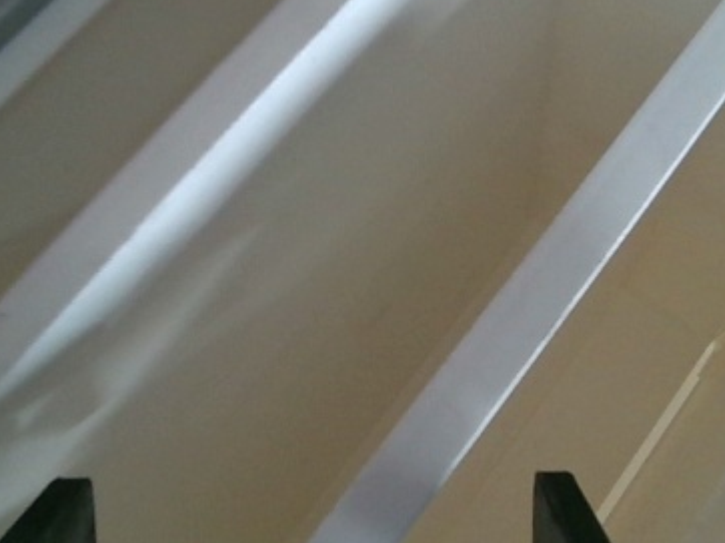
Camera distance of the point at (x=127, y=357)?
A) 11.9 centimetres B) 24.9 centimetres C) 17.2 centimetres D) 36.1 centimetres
C) 17.2 centimetres
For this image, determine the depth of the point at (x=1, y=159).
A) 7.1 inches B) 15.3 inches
A) 7.1 inches
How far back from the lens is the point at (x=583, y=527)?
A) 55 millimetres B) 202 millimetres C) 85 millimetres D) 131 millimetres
D) 131 millimetres
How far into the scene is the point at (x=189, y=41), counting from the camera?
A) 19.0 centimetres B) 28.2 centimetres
A) 19.0 centimetres
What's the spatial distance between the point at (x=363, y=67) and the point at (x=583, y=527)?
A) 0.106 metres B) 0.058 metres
A) 0.106 metres
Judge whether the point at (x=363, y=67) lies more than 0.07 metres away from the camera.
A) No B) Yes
B) Yes
